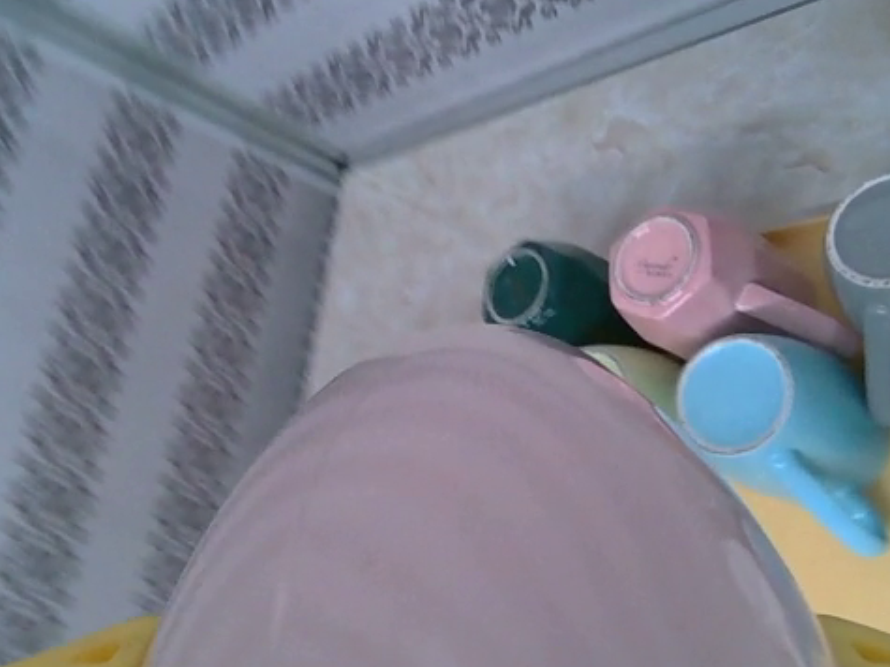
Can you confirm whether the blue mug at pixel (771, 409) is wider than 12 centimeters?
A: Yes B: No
B: No
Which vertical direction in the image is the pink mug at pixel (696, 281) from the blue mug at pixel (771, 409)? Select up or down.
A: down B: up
B: up
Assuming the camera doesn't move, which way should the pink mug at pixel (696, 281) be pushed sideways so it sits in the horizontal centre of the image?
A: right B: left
B: left
